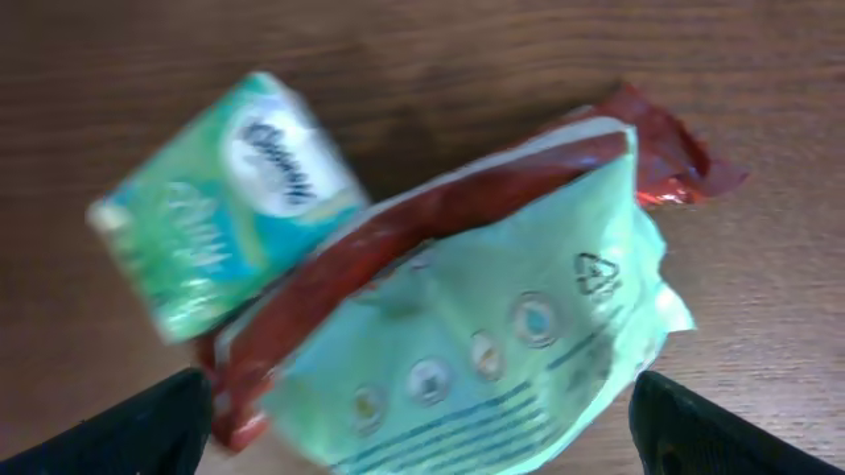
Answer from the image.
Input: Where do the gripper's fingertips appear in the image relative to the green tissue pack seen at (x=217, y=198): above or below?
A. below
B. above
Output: A
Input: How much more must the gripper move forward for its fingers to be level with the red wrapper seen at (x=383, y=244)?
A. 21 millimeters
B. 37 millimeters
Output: B
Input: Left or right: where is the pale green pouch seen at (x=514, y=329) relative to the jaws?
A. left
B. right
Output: B
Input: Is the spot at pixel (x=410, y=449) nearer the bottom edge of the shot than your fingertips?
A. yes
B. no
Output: A
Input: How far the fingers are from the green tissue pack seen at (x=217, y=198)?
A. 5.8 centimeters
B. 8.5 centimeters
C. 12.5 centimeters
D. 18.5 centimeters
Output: B
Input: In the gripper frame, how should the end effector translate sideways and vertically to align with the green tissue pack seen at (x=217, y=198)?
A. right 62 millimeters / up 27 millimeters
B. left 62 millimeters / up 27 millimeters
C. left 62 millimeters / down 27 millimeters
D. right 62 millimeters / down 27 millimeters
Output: B
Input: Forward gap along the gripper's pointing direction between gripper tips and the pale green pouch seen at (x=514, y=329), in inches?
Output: 0.3 inches
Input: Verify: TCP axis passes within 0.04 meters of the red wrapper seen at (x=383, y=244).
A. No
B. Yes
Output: B
